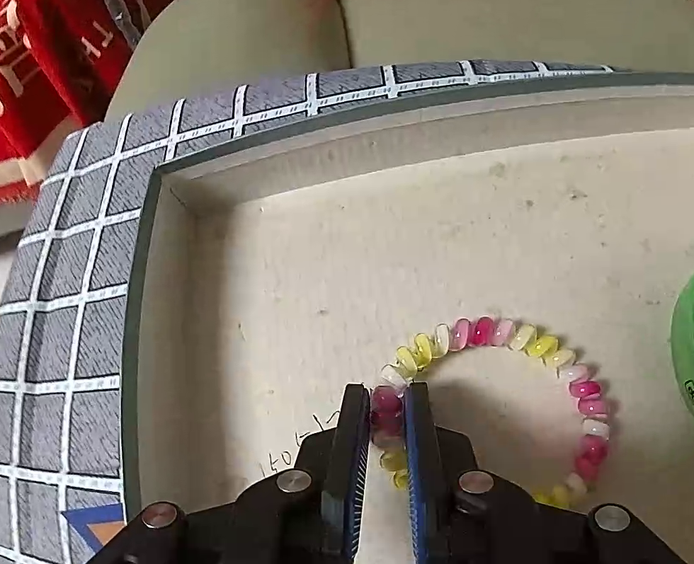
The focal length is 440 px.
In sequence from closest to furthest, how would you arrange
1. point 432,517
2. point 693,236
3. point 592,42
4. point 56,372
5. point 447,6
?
point 432,517 → point 693,236 → point 56,372 → point 592,42 → point 447,6

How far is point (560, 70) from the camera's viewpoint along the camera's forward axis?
7.24 inches

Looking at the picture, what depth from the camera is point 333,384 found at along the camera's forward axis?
138mm

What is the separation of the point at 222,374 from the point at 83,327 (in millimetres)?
85

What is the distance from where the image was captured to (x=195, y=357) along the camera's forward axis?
15.1 cm

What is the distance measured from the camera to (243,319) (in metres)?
0.155

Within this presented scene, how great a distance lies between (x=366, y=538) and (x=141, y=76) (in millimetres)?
412

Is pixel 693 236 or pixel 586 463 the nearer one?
pixel 586 463

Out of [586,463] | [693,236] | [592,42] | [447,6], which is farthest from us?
[447,6]

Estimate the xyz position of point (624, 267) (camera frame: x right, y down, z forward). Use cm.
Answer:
(9.9, -0.5, 13.3)

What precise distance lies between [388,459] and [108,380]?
0.394ft

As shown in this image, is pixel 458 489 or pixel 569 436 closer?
pixel 458 489

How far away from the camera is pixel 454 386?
12.8 centimetres

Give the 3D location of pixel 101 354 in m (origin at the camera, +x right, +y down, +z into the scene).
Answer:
(-0.108, 0.031, 0.167)

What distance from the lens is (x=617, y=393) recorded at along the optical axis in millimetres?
116

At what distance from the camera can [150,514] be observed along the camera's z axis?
2.62 inches

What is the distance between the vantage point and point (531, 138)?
0.161 metres

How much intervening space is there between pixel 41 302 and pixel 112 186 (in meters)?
0.074

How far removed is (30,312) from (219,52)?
0.277 meters

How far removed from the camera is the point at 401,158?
16.7cm

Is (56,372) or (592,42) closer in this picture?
(56,372)

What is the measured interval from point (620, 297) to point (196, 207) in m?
0.167

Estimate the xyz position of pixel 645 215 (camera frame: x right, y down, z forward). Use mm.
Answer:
(116, -27, 141)
